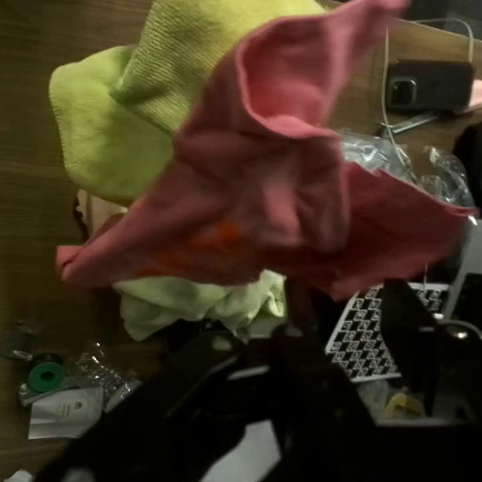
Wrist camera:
I need the width of the phone at (428, 84). Measure in centimeters.

roughly 7.2 centimeters

Estimate the camera's range to the phone at (428, 84). Measure in centimeters.

It's 74.9 centimeters away.

What is the longest dimension of the phone at (428, 84) (centimeters)?

Best guess, 13.7 centimeters.

